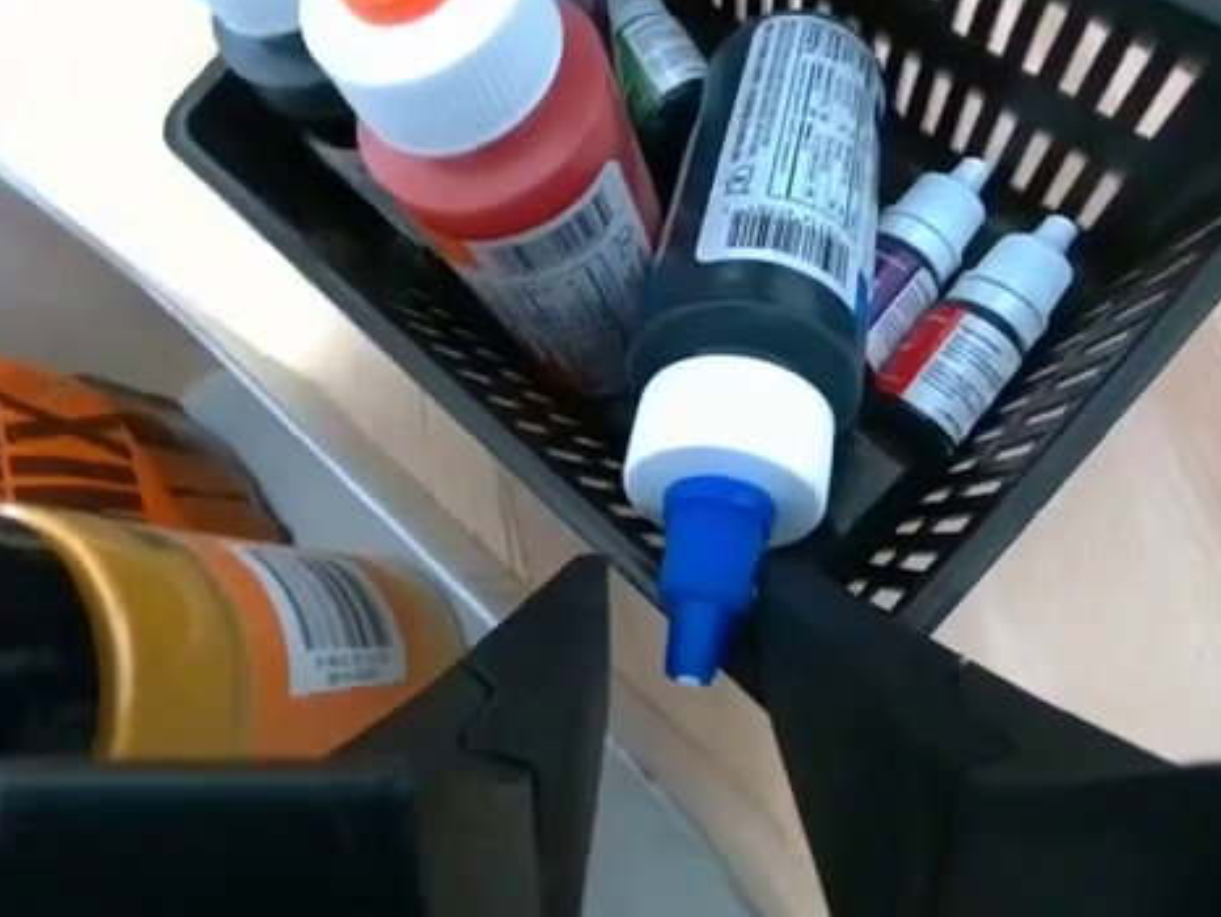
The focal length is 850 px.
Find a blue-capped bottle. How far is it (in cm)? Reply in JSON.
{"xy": [755, 297], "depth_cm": 11.2}
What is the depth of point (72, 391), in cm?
15.4
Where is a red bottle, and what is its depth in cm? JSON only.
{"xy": [459, 56], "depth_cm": 9.4}
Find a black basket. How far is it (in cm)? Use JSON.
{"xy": [1164, 113], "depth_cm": 13.0}
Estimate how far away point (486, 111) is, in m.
0.10
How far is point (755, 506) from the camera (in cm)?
10.5
